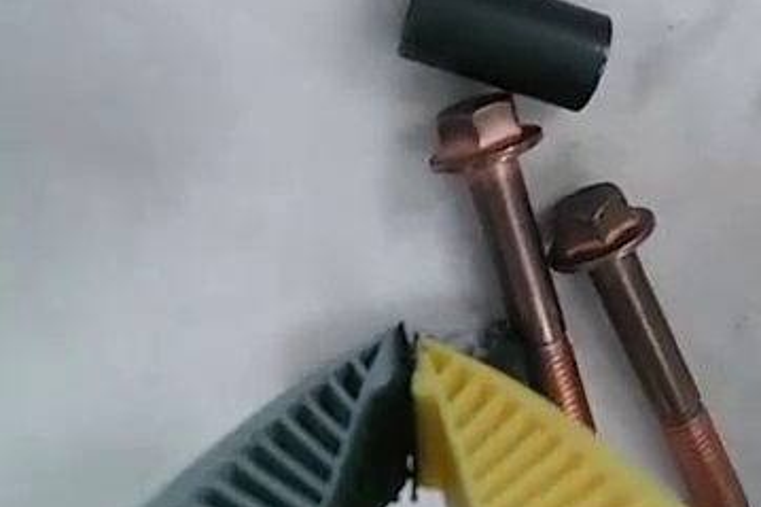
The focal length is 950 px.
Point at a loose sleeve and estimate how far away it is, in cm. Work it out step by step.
Position in the image: (505, 32)
Edge pixels: (410, 5), (603, 68)
Size in pixels = sqrt((603 - 410)^2 + (68 - 5)^2) = 203 px
Physical size: about 3.6 cm
Depth = focal length * physical size / size in pixels = 950 * 3.6 / 203 = 16.8 cm
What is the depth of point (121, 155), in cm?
17.6
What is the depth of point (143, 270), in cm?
17.8
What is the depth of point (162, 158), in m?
0.18
